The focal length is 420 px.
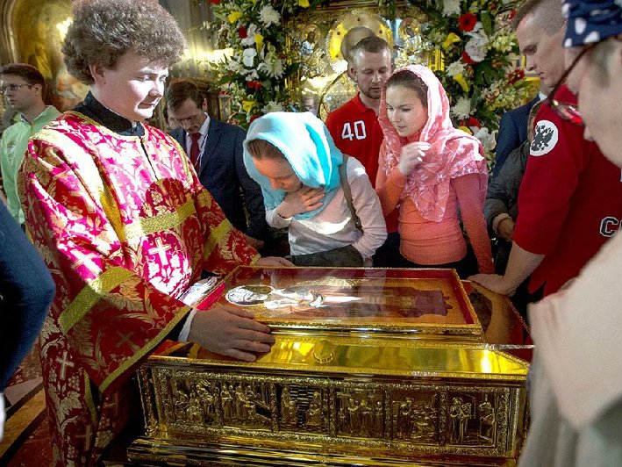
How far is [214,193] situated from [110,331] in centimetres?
232

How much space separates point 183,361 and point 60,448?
72 cm

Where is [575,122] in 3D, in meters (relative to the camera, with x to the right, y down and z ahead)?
(0.51, -0.21, 0.79)

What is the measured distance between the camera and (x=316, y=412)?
138cm

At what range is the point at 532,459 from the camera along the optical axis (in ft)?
2.40

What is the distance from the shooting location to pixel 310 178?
2.02m

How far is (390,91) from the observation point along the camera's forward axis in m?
2.10

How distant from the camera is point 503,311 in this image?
64.4 inches

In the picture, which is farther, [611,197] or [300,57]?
[300,57]

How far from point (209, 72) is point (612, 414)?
713cm

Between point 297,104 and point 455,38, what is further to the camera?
point 297,104

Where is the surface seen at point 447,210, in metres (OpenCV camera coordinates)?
(0.71, -0.12, 2.17)

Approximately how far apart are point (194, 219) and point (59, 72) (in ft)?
33.8

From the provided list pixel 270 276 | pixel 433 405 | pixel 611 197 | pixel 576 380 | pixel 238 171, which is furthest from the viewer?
pixel 238 171

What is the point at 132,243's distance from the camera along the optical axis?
5.60ft

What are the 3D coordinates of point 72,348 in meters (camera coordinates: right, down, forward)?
(-0.84, 0.40, 1.52)

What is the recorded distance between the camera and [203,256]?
7.21ft

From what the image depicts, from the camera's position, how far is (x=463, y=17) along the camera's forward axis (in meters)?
3.72

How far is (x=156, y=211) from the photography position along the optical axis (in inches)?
73.0

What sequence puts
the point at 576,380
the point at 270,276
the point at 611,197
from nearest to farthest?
the point at 576,380, the point at 611,197, the point at 270,276

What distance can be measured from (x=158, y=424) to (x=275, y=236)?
6.85ft

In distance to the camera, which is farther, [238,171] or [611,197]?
[238,171]

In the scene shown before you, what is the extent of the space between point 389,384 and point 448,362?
7.8 inches
